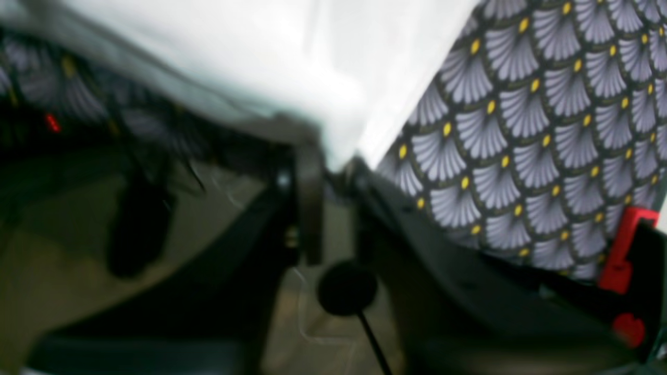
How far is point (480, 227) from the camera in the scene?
6.09 inches

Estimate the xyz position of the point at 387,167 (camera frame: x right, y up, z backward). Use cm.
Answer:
(2.5, 1.0, -13.6)

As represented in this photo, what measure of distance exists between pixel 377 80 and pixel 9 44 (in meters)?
0.13

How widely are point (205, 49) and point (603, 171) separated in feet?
0.70

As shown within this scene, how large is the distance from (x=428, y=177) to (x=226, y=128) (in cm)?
9.6

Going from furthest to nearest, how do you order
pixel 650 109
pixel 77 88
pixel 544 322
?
pixel 650 109, pixel 77 88, pixel 544 322

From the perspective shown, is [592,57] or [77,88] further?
[592,57]

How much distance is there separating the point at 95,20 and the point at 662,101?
277 mm

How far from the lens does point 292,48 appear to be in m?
0.11

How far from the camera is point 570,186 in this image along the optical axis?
0.526 feet

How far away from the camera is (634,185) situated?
0.560ft

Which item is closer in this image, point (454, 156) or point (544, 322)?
point (544, 322)

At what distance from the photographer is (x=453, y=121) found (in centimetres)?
13.8

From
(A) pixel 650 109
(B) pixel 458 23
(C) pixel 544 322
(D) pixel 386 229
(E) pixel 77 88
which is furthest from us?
(A) pixel 650 109

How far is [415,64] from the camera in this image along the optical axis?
0.389ft

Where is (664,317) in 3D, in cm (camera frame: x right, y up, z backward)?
(18.7, -7.3, -15.7)

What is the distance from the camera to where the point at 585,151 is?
0.513 feet

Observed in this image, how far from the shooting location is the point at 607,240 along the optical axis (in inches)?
6.93

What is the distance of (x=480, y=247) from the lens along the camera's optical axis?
158 millimetres

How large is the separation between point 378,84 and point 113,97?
0.10 metres

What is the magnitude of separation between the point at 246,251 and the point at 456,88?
121 millimetres

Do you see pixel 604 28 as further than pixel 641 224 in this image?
No

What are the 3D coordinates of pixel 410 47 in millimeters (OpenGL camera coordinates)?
(31, 58, -117)
